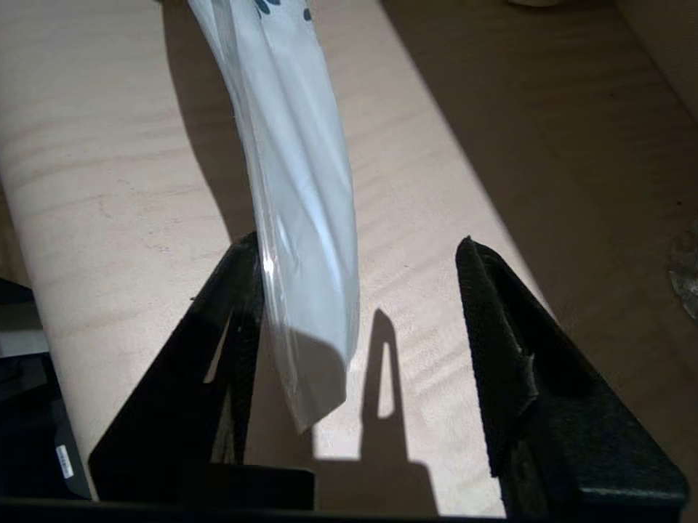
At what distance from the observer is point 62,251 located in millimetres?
186

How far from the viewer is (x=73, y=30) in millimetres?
215

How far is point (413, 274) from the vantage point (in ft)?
0.70

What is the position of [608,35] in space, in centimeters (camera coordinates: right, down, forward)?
(15.8, -13.7, 29.0)

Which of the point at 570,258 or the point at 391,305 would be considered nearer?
the point at 391,305

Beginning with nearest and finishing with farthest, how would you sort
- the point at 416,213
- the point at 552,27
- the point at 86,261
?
the point at 86,261 → the point at 416,213 → the point at 552,27

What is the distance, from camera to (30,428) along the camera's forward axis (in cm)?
63.3

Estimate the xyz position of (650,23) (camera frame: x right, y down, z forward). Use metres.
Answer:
(0.179, -0.141, 0.285)

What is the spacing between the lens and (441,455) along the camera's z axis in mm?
190

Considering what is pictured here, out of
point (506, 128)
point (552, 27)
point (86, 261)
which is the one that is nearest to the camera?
point (86, 261)

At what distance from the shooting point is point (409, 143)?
9.25 inches

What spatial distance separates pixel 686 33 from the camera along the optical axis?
27.1cm

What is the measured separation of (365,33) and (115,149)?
142mm

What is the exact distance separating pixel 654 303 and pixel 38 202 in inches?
11.35

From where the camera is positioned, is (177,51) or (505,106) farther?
(505,106)

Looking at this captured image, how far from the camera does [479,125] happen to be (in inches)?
9.76

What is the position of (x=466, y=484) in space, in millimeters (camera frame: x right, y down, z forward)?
(47, 89, 189)

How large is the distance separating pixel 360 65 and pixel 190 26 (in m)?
0.09

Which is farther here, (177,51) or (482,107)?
(482,107)

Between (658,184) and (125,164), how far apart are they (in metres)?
0.27

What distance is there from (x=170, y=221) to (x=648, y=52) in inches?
11.68

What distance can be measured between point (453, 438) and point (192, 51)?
21.4 cm

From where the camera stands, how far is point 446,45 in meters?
0.26
